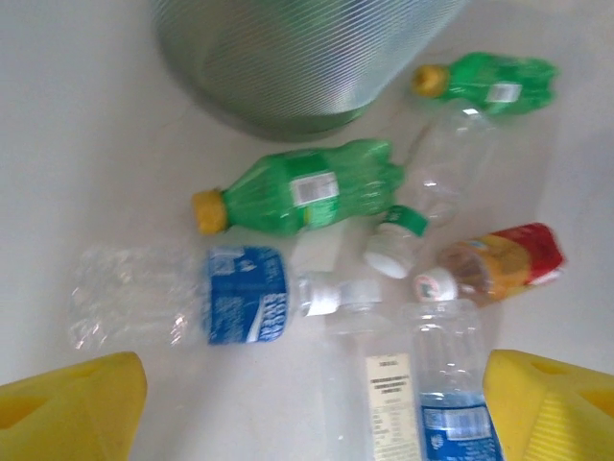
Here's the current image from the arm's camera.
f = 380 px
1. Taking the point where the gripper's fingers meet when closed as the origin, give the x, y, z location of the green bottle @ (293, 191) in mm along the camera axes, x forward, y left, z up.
(159, 11, 60)
